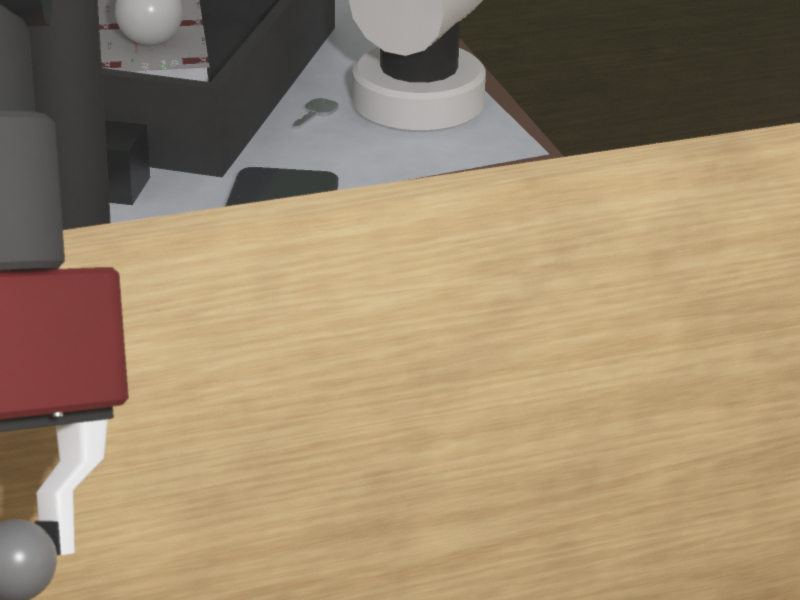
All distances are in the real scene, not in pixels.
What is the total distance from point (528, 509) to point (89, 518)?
0.859 ft

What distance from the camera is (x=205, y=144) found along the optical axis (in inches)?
55.46

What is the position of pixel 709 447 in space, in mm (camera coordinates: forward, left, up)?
(1108, -186, -89)

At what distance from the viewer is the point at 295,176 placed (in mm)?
1405

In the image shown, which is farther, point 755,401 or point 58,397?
point 755,401

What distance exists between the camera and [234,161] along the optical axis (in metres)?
1.443

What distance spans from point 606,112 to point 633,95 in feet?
0.297

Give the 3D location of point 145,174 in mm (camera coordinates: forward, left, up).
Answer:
(1405, 194, 96)

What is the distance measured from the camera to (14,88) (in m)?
0.786

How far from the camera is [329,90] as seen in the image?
5.101 ft

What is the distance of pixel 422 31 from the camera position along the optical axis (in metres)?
1.443

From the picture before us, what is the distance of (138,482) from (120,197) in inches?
17.14

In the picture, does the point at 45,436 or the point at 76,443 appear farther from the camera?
the point at 45,436

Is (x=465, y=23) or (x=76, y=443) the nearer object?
(x=76, y=443)

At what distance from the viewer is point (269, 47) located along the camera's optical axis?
4.877 feet

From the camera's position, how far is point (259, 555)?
1039mm

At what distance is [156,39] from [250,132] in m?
0.137
